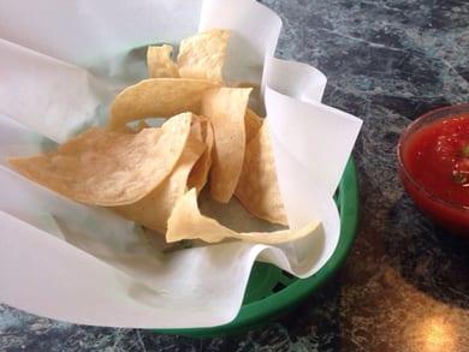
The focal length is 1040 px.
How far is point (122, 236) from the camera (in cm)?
58.8
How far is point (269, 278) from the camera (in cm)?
57.6
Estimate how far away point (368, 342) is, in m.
0.558
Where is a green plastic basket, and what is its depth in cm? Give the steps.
Pixel: (285, 286)
Edge pixels: (174, 334), (357, 207)
Size in the image = √((357 − 174)² + (334 − 207)²) = 223 px
Real size ≈ 12.0 cm
Depth = focal length × real size ÷ size in the image = 1040 × 12.0 ÷ 223 = 56.0 cm
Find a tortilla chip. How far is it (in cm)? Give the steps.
Pixel: (110, 163)
Edge pixels: (23, 176), (184, 147)
Size in the image = √((184 − 23)² + (176 − 147)²) = 164 px
Real size ≈ 9.3 cm
Depth = focal length × real size ÷ size in the image = 1040 × 9.3 ÷ 164 = 59.0 cm
